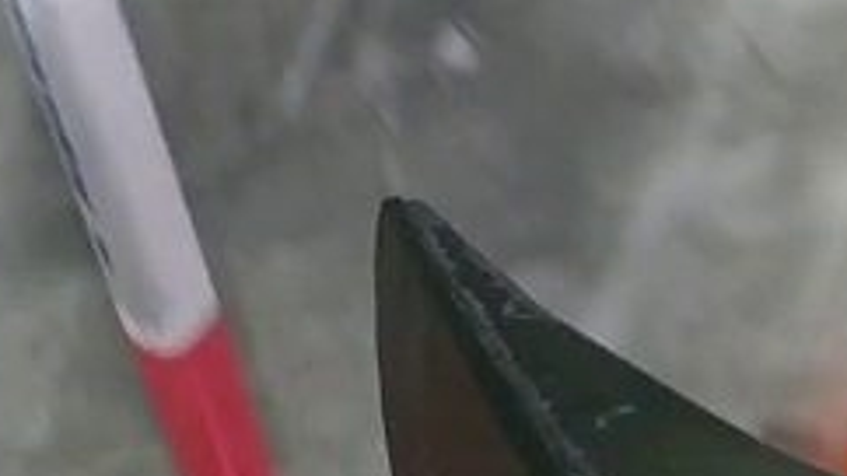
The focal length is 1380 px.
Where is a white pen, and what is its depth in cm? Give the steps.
Pixel: (47, 1)
Opposite edges: (37, 83), (133, 49)
Size in pixels = √((133 − 37)² + (83 − 49)²) = 102 px
Physical size ≈ 1.2 cm
Distance = focal length × physical size / size in pixels = 1380 × 1.2 / 102 = 16.2 cm
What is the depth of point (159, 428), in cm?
19.0
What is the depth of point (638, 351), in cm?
19.4
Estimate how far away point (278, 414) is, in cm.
19.1
